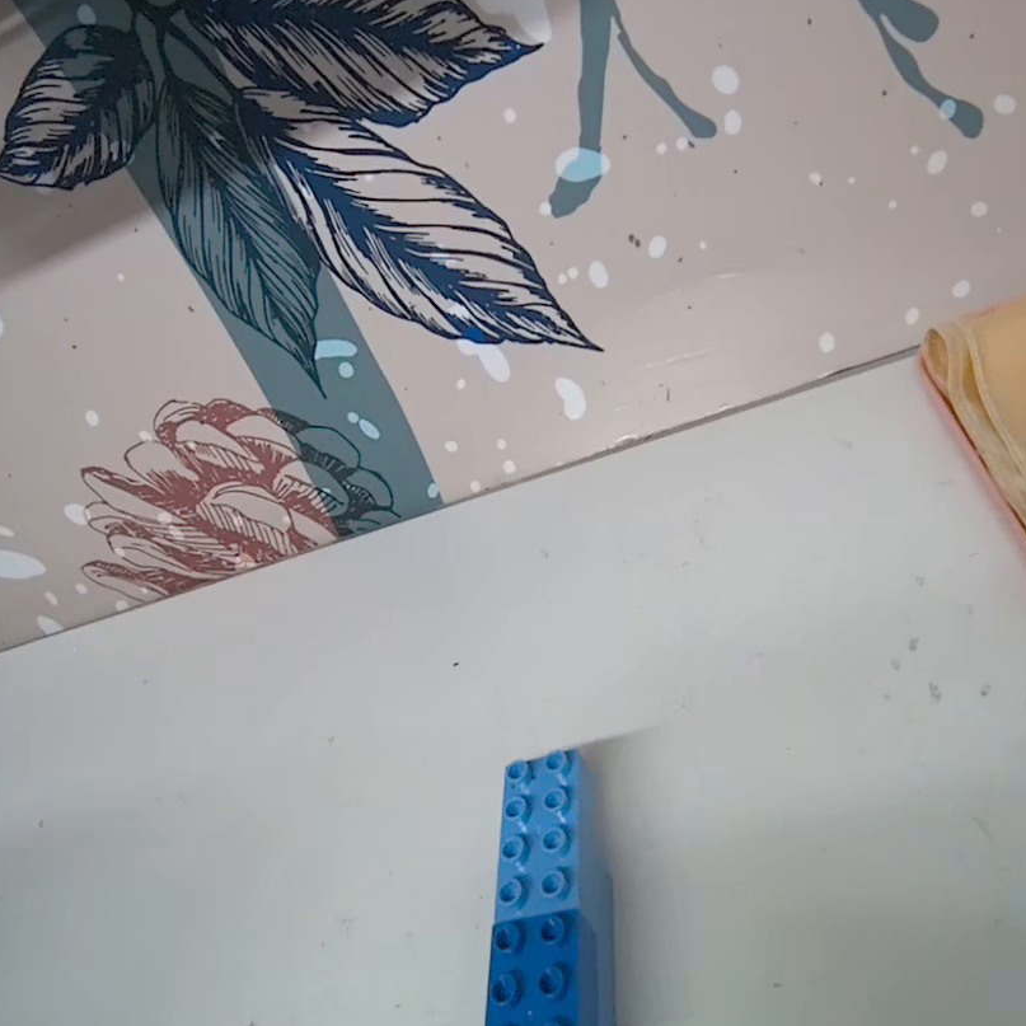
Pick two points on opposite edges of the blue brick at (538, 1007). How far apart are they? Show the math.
Physical span ≈ 3.4 cm
Edge pixels: (486, 1005), (599, 1011)
Span in pixels = √((599 − 486)² + (1011 − 1005)²) = 113 px
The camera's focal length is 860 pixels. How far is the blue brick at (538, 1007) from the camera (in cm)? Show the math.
Depth = focal length × physical span ÷ span in pixels = 860 × 3.4 ÷ 113 = 25.9 cm
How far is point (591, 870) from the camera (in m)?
0.287
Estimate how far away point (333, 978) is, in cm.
32.3
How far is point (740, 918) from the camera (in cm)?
27.8
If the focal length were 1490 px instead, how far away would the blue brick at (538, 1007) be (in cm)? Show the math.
Depth = focal length × physical span ÷ span in pixels = 1490 × 3.4 ÷ 113 = 44.8 cm
